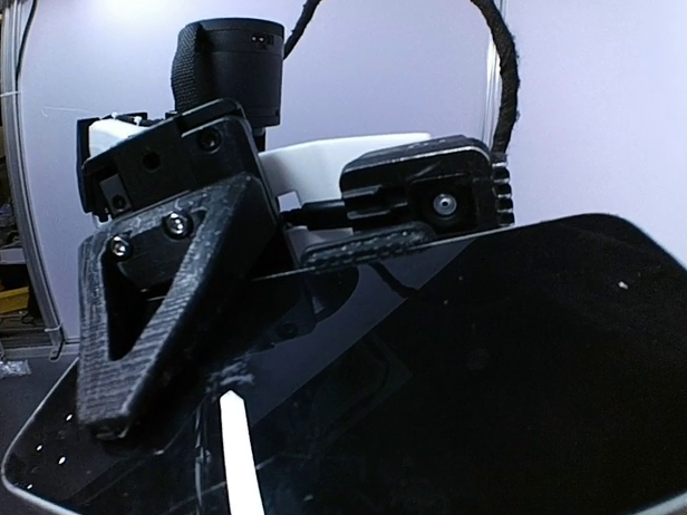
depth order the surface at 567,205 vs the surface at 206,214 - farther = the surface at 567,205
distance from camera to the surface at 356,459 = 4.1 cm
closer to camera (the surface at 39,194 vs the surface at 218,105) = the surface at 218,105
